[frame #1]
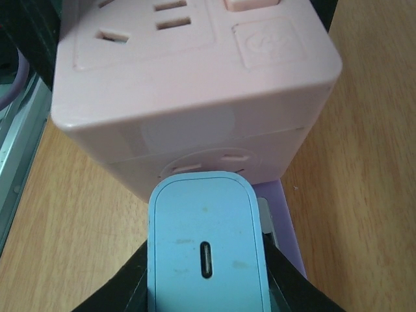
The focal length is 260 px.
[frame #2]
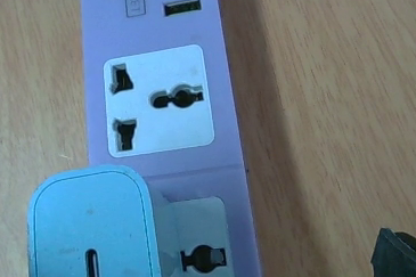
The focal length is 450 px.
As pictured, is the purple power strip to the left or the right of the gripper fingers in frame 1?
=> Right.
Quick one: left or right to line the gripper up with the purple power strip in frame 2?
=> Left.
